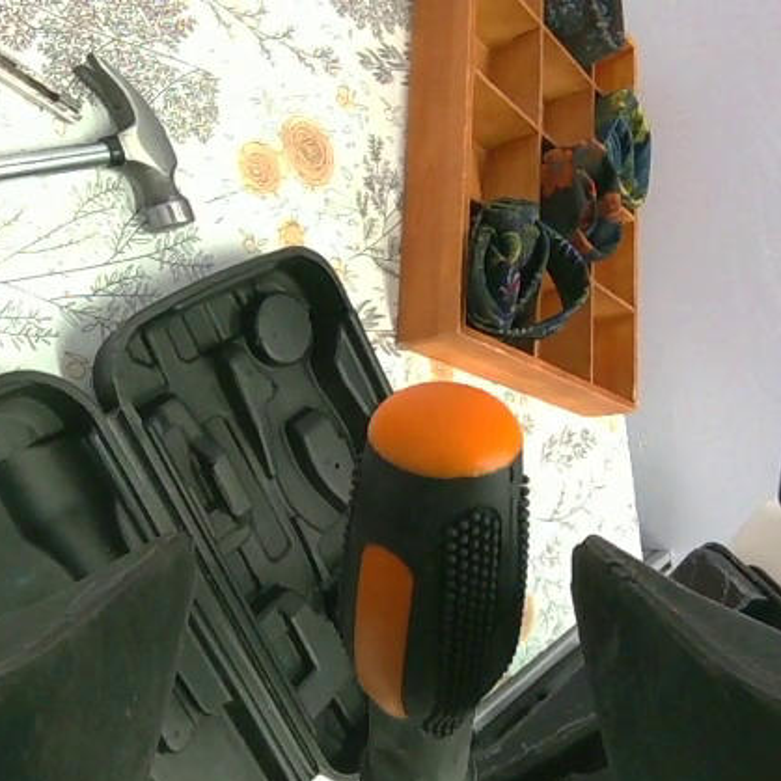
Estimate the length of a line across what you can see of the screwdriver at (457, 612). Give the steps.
Actual span ≈ 2.9 cm
Endpoints: (340, 603), (521, 618)
Apparent span = √((521 − 340)² + (618 − 603)²) = 182 px
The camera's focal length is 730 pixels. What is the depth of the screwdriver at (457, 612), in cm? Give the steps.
Distance from the camera = focal length × actual span ÷ apparent span = 730 × 2.9 ÷ 182 = 11.6 cm
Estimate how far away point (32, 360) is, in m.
0.29
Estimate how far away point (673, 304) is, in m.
0.70
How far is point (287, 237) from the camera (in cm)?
39.3
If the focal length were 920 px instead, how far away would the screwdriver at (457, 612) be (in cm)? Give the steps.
Distance from the camera = focal length × actual span ÷ apparent span = 920 × 2.9 ÷ 182 = 14.7 cm
